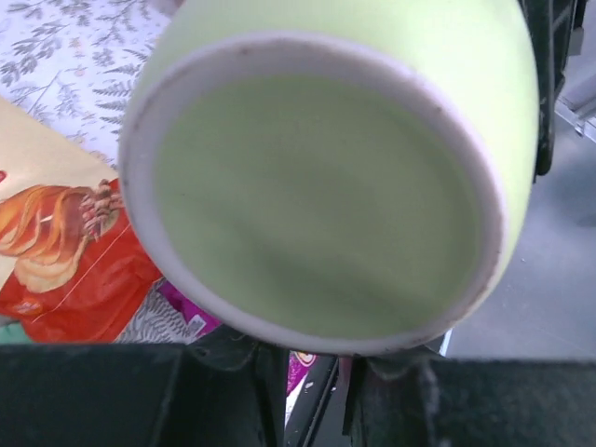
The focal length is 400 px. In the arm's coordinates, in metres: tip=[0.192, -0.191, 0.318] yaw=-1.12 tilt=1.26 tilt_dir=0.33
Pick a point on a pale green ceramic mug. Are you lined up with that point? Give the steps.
Pale green ceramic mug: at (328, 137)
Where the gripper would land if it went straight down: (311, 278)
Error right in the picture ≈ -0.027 m (as if seen from straight overhead; perspective puts the point's pixel right of the landing spot)
Error up in the picture ≈ 0.002 m
Picture right, in the arm's axes = (cos(yaw), sin(yaw)) = (cos(-1.12), sin(-1.12)) = (0.436, -0.900)
Picture up, in the arm's axes = (-sin(yaw), cos(yaw)) = (0.900, 0.436)
Move = error right × picture right + error up × picture up = -0.027 × (0.436, -0.900) + 0.002 × (0.900, 0.436) = (-0.010, 0.025) m
Goal = tip + move = (0.192, -0.191) + (-0.010, 0.025) = (0.182, -0.166) m
Distance to move = √((-0.010)² + 0.025²) = 0.027 m
Lined up (within 0.02 m)? 0.027 ≥ 0.02, so no
